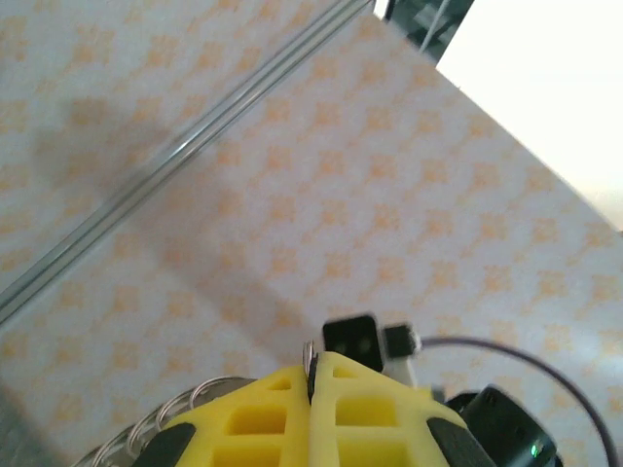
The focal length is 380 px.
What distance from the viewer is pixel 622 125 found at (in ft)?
5.94

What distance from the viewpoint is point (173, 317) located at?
66.1 cm

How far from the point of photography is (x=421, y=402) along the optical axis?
71mm

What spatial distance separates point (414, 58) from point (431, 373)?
581mm

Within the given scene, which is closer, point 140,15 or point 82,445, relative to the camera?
point 140,15

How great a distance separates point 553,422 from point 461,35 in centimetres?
214.3

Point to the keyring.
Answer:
(185, 404)

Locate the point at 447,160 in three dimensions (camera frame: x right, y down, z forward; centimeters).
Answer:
(25.9, -13.7, 70.3)

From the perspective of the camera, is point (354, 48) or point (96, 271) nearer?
point (96, 271)

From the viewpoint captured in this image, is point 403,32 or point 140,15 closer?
point 140,15

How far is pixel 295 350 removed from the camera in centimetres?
65.7

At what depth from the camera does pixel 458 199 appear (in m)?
0.69

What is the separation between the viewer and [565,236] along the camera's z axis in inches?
26.75

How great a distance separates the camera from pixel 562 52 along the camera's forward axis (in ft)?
5.92

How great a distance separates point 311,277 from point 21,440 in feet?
1.64

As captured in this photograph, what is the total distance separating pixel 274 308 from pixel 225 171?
10.36 inches

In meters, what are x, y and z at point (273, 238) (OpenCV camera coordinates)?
(-0.060, 0.008, 0.684)

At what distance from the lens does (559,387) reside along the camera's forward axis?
65.0 cm
